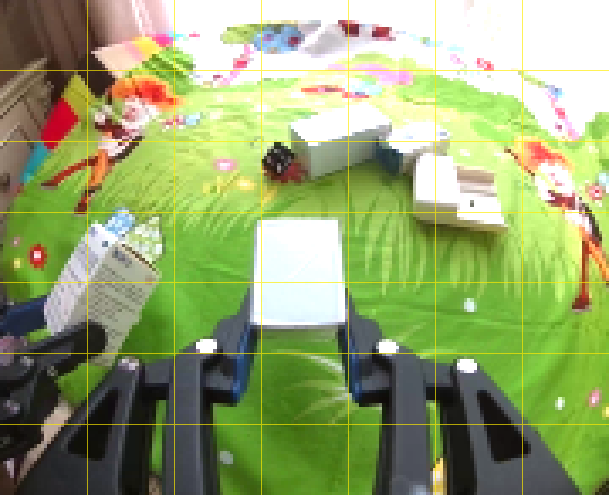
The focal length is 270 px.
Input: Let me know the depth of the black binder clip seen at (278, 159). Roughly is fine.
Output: The black binder clip seen at (278, 159) has a depth from the camera of 215 millimetres.
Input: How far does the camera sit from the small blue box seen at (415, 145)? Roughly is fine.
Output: The depth at the small blue box seen at (415, 145) is 200 millimetres.
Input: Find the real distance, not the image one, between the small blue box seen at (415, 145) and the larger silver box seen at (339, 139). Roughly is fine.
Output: The distance of the small blue box seen at (415, 145) from the larger silver box seen at (339, 139) is about 66 millimetres.
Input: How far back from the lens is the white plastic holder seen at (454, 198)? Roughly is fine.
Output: Measured from the camera, the white plastic holder seen at (454, 198) is 170 millimetres away.
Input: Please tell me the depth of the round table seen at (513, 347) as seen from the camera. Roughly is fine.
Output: The distance between the lens and the round table seen at (513, 347) is 133 millimetres.
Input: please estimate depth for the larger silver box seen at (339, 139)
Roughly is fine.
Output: The depth at the larger silver box seen at (339, 139) is 200 millimetres.
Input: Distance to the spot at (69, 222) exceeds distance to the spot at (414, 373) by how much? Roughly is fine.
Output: The range offset of the spot at (69, 222) beyond the spot at (414, 373) is 150 millimetres.
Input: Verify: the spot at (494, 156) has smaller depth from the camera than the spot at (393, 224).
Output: no
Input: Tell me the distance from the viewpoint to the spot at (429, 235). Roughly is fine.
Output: Looking through the camera, the spot at (429, 235) is about 185 millimetres away.
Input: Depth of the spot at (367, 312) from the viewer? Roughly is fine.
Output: From where the picture was taken, the spot at (367, 312) is about 160 millimetres away.
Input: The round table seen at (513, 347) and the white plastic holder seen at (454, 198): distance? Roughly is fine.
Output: A straight line from the round table seen at (513, 347) to the white plastic holder seen at (454, 198) would be 116 millimetres long.
